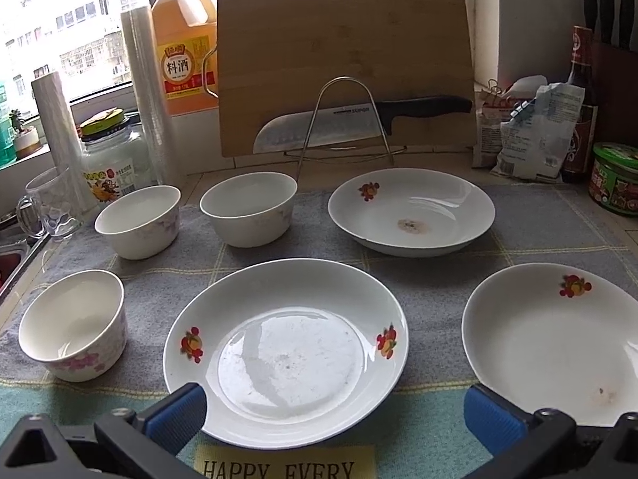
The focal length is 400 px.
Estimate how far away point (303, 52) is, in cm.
45.9
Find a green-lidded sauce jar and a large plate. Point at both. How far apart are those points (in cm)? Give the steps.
Green-lidded sauce jar: at (622, 171), depth ≈ 40.6 cm
Large plate: at (294, 349), depth ≈ 30.2 cm
Offset across the image ≈ 46.0 cm
Depth offset = 40.6 − 30.2 = 10.4 cm
Distance = √(offset across the image² + depth offset²) = √(46.0² + 10.4²) = 47.2 cm
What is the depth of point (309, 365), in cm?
28.9
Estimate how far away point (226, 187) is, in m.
0.444
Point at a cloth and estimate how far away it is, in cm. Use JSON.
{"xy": [421, 446], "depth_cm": 23.7}
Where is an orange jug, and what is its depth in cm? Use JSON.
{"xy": [185, 34], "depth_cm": 47.5}
